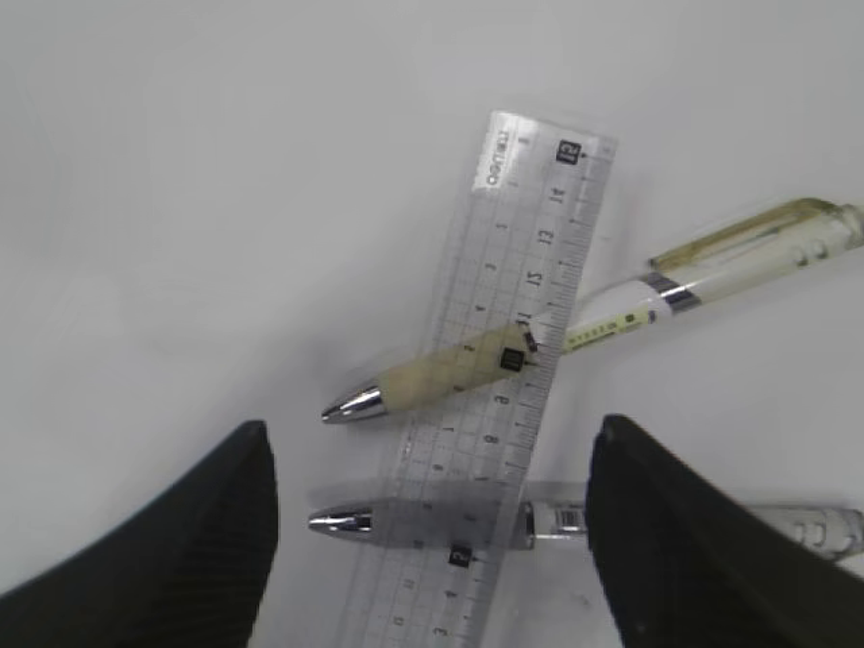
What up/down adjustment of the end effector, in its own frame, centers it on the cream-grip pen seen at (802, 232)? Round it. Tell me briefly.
Shift 2 centimeters up.
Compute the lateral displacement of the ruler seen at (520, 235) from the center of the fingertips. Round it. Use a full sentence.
The left-right offset of the ruler seen at (520, 235) with respect to the end effector is 2 centimeters right.
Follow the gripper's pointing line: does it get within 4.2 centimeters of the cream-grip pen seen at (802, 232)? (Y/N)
N
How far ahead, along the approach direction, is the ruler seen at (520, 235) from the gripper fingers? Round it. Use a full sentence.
The ruler seen at (520, 235) lies ahead of the gripper tips, along the gripper axis, by 4 centimeters.
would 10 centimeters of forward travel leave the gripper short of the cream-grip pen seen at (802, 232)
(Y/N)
N
